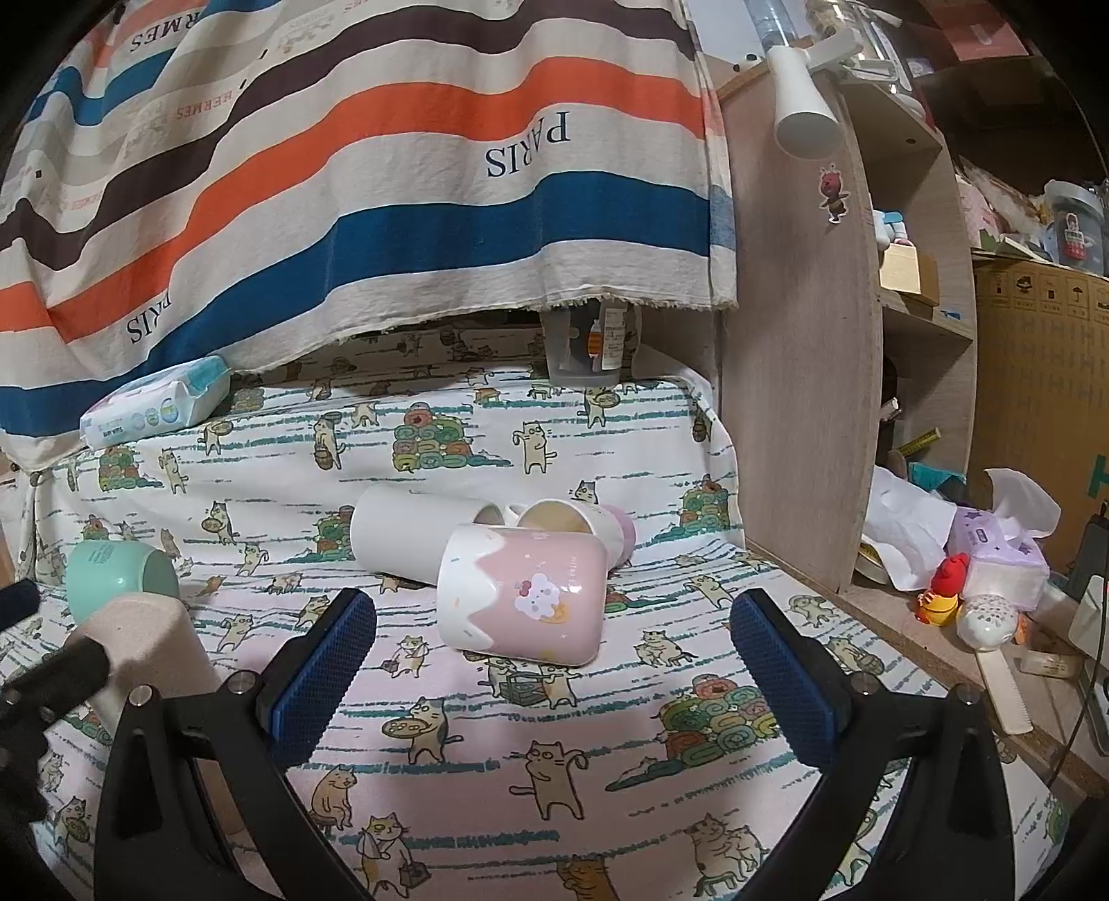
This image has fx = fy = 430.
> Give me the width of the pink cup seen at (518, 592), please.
9.3 centimetres.
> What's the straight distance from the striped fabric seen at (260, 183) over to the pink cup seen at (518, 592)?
47.4 centimetres.
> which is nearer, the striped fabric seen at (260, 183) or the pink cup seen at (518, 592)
The pink cup.
